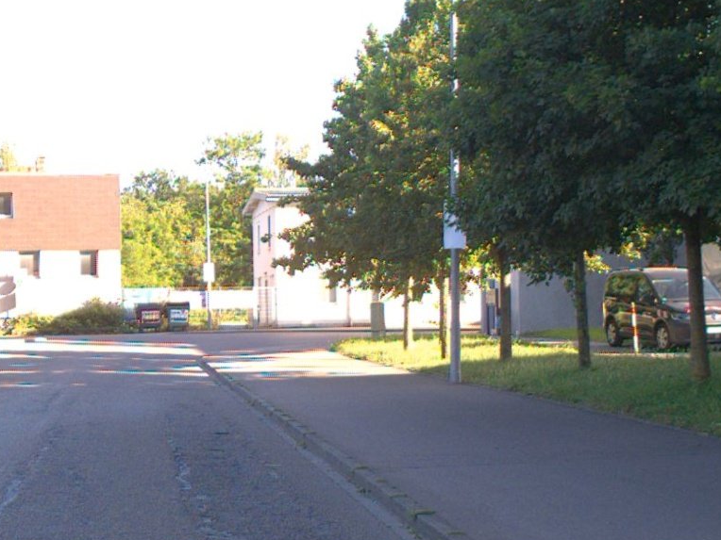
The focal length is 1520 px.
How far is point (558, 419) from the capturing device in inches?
740

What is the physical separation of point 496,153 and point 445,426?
3.29 metres

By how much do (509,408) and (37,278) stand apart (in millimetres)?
56813

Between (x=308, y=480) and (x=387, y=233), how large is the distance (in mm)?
15685

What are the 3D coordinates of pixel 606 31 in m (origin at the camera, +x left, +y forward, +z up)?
(-2.86, 18.59, 2.68)

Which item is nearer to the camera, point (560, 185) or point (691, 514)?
point (691, 514)

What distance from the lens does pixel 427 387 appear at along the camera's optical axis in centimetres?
2601

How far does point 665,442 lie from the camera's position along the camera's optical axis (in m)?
15.7

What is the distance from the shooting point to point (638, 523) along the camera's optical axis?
10.4m

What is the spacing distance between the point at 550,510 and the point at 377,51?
28.7 meters

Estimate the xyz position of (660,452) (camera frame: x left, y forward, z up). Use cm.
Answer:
(-278, 1474, -164)

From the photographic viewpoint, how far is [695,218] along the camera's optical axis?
20307mm

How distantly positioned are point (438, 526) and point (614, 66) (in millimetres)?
10619

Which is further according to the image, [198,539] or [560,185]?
[560,185]

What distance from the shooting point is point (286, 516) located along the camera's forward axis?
11614mm

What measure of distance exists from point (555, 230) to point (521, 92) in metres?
2.62

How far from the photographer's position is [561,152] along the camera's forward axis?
18907mm

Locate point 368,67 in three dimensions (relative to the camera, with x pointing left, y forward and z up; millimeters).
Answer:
(-172, 37527, 4709)

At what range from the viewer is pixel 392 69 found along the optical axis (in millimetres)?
33909

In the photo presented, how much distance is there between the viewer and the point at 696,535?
9.83m
